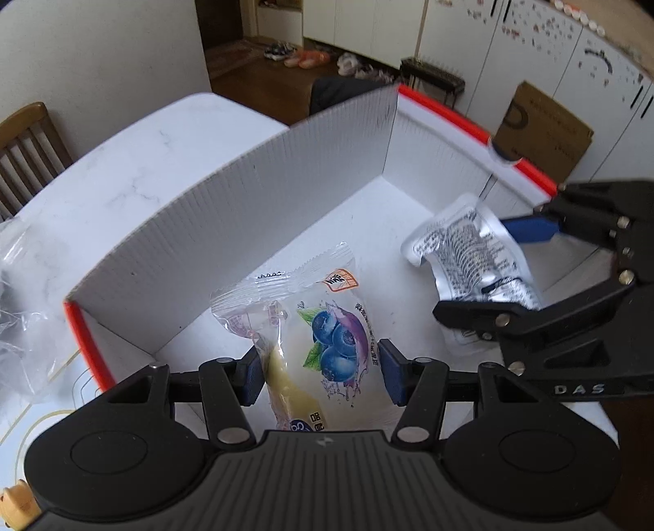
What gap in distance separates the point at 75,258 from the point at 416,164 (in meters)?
0.358

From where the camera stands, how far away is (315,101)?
38.1 cm

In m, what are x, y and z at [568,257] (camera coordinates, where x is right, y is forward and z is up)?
(0.188, 0.179, 0.011)

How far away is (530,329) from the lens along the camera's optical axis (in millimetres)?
99

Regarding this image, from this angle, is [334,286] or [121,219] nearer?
[334,286]

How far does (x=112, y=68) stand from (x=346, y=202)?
0.997 m

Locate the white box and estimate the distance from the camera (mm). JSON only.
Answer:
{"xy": [245, 196], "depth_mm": 183}

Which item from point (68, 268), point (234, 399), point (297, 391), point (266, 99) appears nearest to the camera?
point (234, 399)

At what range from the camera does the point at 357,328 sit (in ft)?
0.421

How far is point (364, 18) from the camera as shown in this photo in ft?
4.700

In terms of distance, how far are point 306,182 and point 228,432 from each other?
0.190m

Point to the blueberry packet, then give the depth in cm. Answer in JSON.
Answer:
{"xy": [327, 347], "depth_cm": 12.1}

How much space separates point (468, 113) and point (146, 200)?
1.781 m

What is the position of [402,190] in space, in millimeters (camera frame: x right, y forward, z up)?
(78, 289, 81)

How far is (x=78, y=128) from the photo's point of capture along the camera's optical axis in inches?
27.26

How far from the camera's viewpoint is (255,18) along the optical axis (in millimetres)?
2010

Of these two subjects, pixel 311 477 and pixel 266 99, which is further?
pixel 266 99

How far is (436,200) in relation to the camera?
0.263 m

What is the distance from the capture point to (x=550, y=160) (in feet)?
3.722
